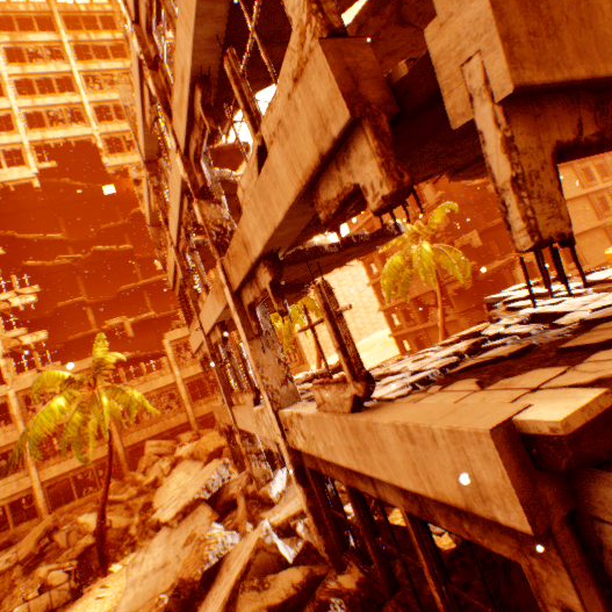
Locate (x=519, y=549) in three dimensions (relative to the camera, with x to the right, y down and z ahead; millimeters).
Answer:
(1494, 1716, 2714)

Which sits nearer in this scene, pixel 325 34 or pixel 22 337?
pixel 325 34

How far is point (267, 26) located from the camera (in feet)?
17.8

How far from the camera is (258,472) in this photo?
440 inches

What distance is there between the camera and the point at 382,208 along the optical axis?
287cm

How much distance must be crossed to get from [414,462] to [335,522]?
12.8 feet

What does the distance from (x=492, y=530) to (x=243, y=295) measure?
16.7ft

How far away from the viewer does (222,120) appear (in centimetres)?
701

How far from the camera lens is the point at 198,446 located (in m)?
21.3

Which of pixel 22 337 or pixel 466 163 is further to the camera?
pixel 22 337

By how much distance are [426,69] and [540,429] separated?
2490 mm

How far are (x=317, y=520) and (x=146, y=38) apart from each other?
1007 cm

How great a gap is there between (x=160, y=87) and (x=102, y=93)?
3004 centimetres

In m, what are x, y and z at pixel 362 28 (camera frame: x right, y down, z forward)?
(0.96, -4.76, 6.37)

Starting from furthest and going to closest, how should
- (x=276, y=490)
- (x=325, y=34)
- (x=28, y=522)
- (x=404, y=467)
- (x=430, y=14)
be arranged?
1. (x=28, y=522)
2. (x=276, y=490)
3. (x=430, y=14)
4. (x=404, y=467)
5. (x=325, y=34)

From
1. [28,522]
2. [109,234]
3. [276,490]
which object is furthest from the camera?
[109,234]

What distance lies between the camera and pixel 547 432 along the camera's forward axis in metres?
2.34

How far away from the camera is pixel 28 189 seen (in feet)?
107

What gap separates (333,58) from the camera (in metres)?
2.76

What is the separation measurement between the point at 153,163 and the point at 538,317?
38.9ft

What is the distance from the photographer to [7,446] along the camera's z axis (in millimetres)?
22722

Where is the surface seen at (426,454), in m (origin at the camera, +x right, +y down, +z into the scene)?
(0.98, 1.22, 3.12)

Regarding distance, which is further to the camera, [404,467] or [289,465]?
[289,465]
